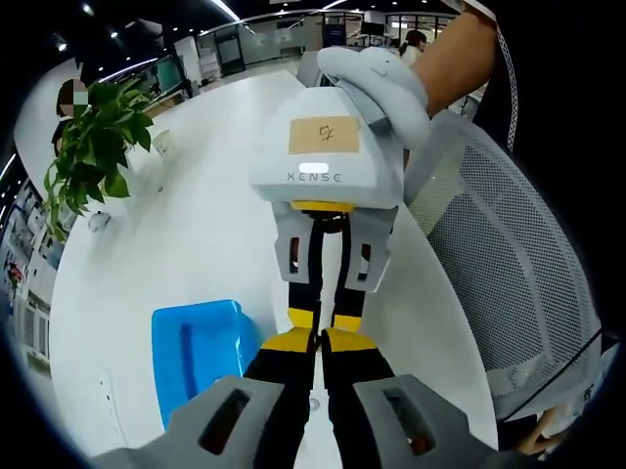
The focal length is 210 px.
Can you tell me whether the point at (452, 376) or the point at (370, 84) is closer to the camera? point at (370, 84)
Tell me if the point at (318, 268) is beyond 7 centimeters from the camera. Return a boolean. True
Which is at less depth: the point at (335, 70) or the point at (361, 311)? point at (335, 70)
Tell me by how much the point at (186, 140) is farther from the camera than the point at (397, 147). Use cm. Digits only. 45.3
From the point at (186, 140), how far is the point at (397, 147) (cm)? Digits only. 71.3
